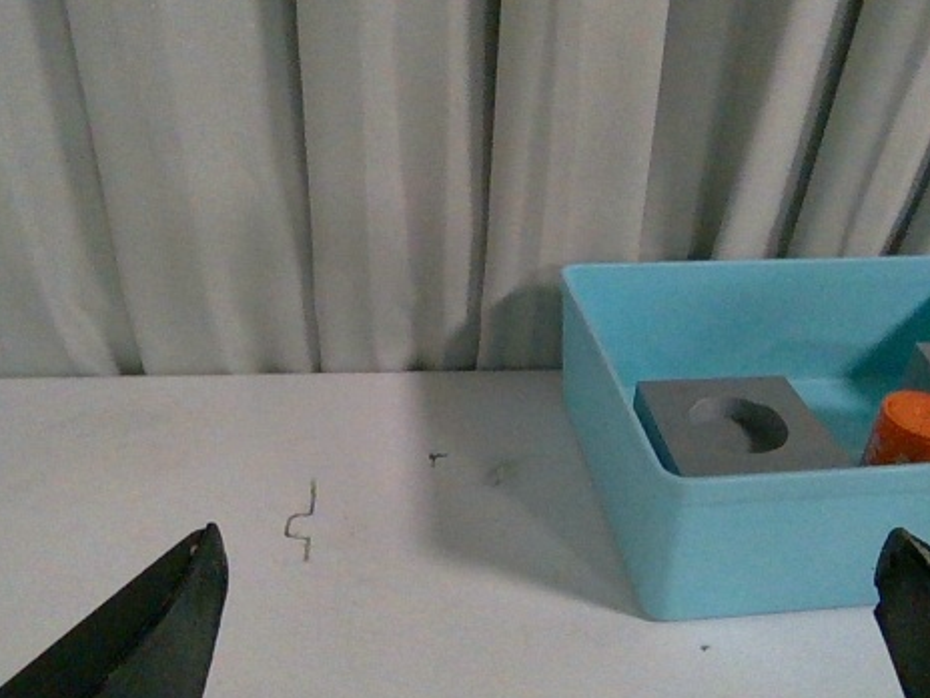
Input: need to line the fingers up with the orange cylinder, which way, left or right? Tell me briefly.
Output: right
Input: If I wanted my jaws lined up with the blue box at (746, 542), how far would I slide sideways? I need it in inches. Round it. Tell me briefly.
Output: I'd say 5 inches right.
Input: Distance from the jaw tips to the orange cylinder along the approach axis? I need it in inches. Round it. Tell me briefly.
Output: Approximately 11 inches.
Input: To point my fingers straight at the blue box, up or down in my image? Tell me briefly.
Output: Down in the wrist-cam view.
